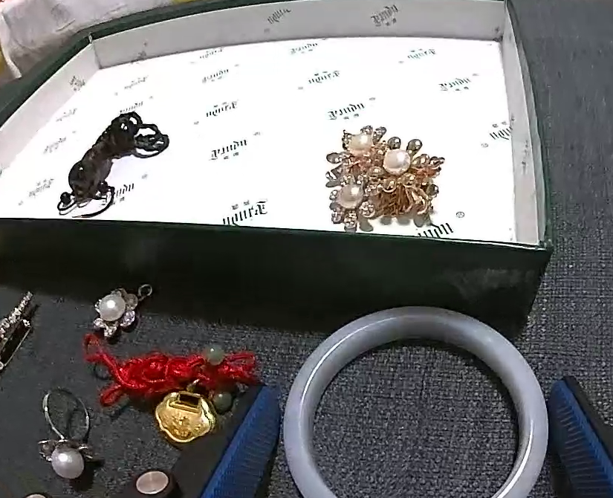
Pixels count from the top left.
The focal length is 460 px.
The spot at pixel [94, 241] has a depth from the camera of 15.0 cm.
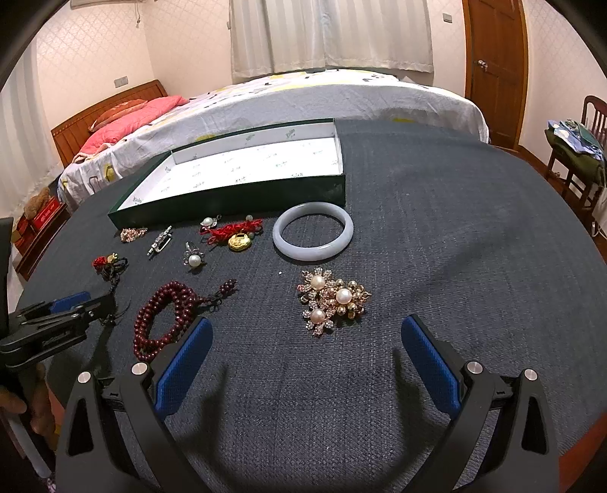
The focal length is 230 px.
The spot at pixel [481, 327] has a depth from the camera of 11.8 cm.
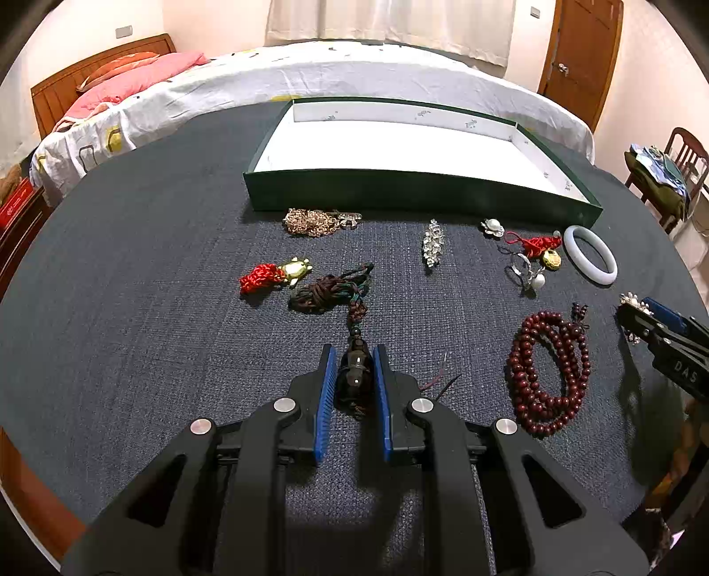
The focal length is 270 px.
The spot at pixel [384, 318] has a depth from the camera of 14.2 cm.
